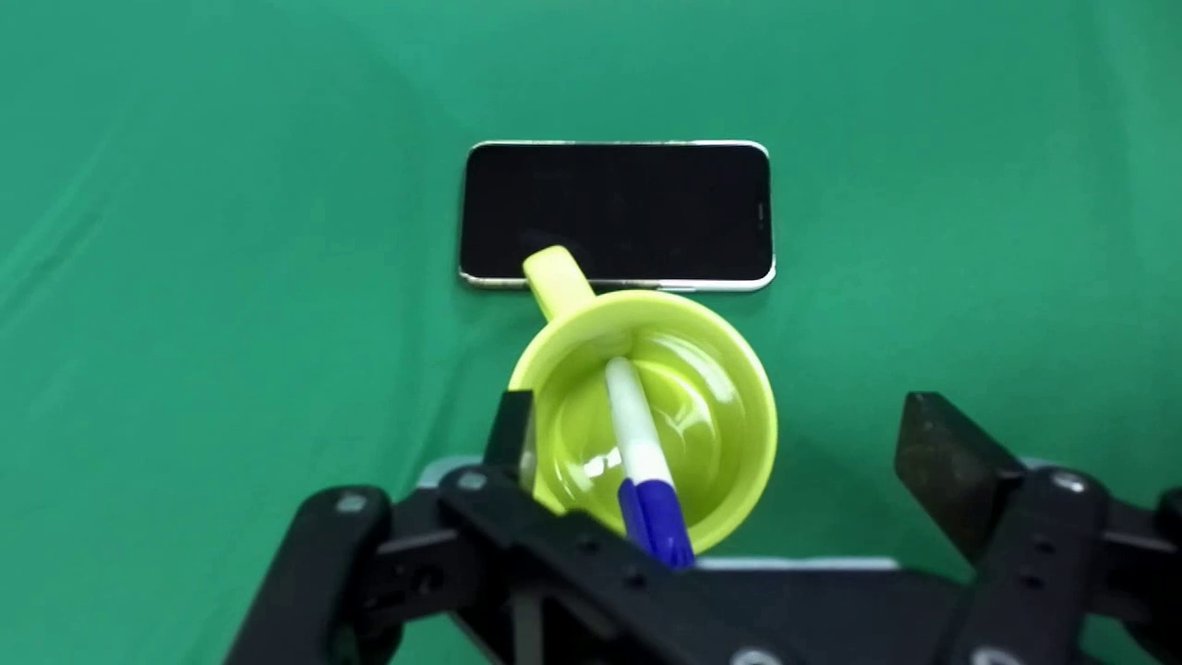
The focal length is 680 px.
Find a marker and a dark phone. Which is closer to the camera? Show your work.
Marker: pixel (636, 433), depth ~ 23.1 cm
Dark phone: pixel (618, 211), depth ~ 32.1 cm
Depths: 23.1 < 32.1
Answer: marker
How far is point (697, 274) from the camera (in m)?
0.313
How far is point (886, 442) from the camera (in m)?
0.296
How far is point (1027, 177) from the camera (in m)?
0.325
